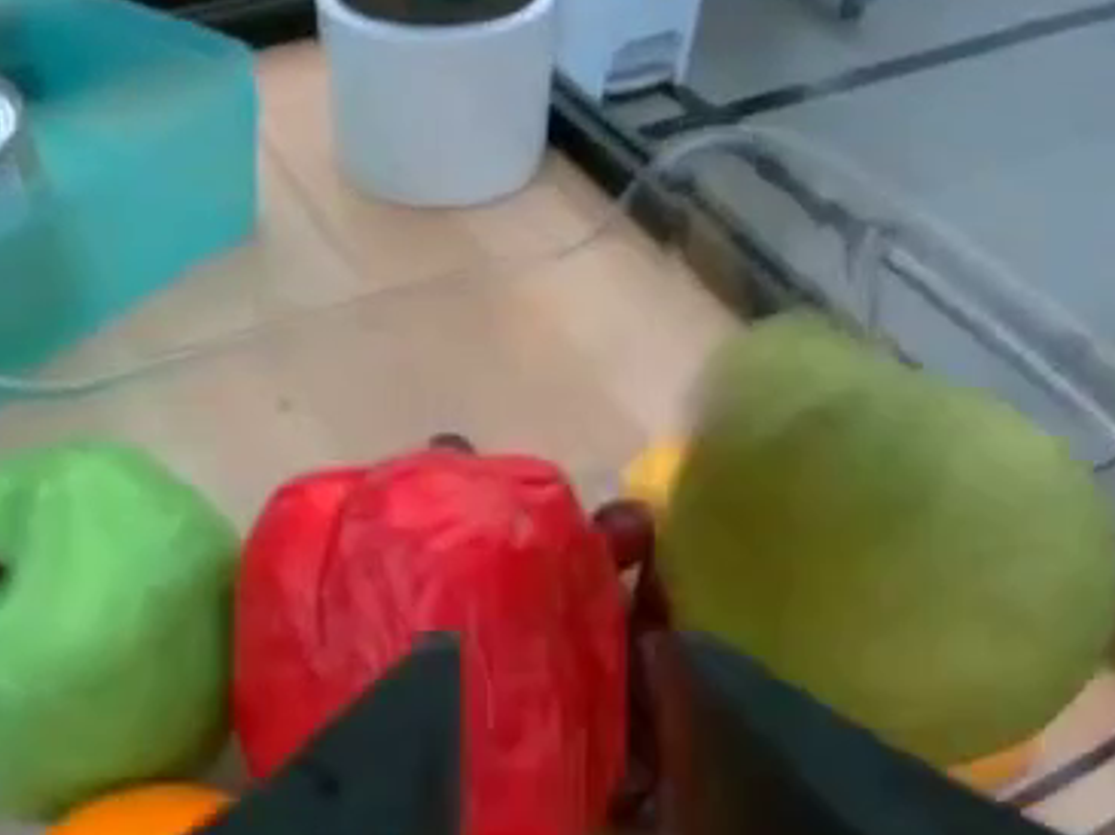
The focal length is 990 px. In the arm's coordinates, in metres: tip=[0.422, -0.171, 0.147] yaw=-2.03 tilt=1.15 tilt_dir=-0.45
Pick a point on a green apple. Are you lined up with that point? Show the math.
Green apple: at (50, 620)
Spot straight below the gripper: below the picture
Error right in the picture: about -0.088 m
Error up in the picture: about 0.050 m
Picture right, in the arm's axes = (cos(yaw), sin(yaw)) = (cos(-2.03), sin(-2.03)) = (-0.443, -0.896)
Picture up, in the arm's axes = (-sin(yaw), cos(yaw)) = (0.896, -0.443)
Move = error right * picture right + error up * picture up = -0.088 * (-0.443, -0.896) + 0.050 * (0.896, -0.443) = (0.084, 0.057) m
Target = tip + move = (0.422, -0.171) + (0.084, 0.057) = (0.506, -0.114) m
Length of the move = sqrt(0.084^2 + 0.057^2) = 0.102 m
Lined up (within 0.02 m)? 0.102 >= 0.02, so no
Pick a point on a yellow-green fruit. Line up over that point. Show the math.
Yellow-green fruit: at (888, 571)
Spot straight below the gripper: below the picture
Error right in the picture: about 0.062 m
Error up in the picture: about 0.050 m
Picture right, in the arm's axes = (cos(yaw), sin(yaw)) = (cos(-2.03), sin(-2.03)) = (-0.443, -0.896)
Picture up, in the arm's axes = (-sin(yaw), cos(yaw)) = (0.896, -0.443)
Move = error right * picture right + error up * picture up = 0.062 * (-0.443, -0.896) + 0.050 * (0.896, -0.443) = (0.017, -0.078) m
Target = tip + move = (0.422, -0.171) + (0.017, -0.078) = (0.439, -0.249) m
Length of the move = sqrt(0.017^2 + (-0.078)^2) = 0.080 m
Lined up before moving (within 0.02 m)? 0.080 >= 0.02, so no
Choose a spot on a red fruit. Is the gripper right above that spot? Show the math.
Red fruit: at (537, 620)
Spot straight below the gripper: below the picture
Error right in the picture: about 0.001 m
Error up in the picture: about 0.047 m
Picture right, in the arm's axes = (cos(yaw), sin(yaw)) = (cos(-2.03), sin(-2.03)) = (-0.443, -0.896)
Picture up, in the arm's axes = (-sin(yaw), cos(yaw)) = (0.896, -0.443)
Move = error right * picture right + error up * picture up = 0.001 * (-0.443, -0.896) + 0.047 * (0.896, -0.443) = (0.042, -0.022) m
Target = tip + move = (0.422, -0.171) + (0.042, -0.022) = (0.464, -0.193) m
Length of the move = sqrt(0.042^2 + (-0.022)^2) = 0.047 m
Lined up (within 0.02 m)? 0.047 >= 0.02, so no
